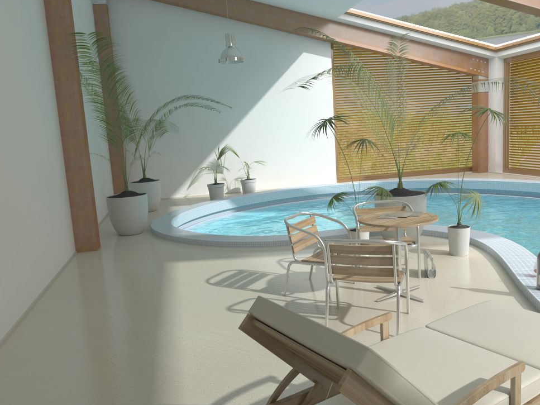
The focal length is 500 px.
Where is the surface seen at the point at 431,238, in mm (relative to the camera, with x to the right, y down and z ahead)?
(2144, 482, 6564)

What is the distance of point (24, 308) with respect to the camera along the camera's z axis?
4.67 metres

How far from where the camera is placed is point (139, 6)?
11777mm

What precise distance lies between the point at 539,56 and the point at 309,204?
6.54 meters

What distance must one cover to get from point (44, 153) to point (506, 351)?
5.36 metres

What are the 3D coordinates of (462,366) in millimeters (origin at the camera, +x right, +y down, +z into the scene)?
(883, 752, 2265)

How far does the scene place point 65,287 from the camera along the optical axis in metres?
5.43

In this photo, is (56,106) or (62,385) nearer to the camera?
(62,385)

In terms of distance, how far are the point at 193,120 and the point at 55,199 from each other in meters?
6.49

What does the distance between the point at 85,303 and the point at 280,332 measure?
11.4 ft

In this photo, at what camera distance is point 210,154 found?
12546mm

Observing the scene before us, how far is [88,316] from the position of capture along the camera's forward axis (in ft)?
14.8

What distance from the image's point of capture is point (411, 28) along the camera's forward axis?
12.3 m

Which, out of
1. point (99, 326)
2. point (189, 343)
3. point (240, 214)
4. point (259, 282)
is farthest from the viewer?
point (240, 214)

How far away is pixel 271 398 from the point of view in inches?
89.9

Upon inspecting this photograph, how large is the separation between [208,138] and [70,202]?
5.86 meters

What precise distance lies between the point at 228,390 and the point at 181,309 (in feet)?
5.18

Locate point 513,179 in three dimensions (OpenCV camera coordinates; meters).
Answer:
(5.57, -0.52, 11.29)

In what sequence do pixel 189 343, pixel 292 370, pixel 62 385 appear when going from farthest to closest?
pixel 189 343 → pixel 62 385 → pixel 292 370

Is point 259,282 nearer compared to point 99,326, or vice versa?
point 99,326

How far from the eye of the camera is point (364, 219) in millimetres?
4456

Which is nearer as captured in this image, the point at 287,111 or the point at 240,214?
the point at 240,214

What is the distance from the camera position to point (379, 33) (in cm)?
1264
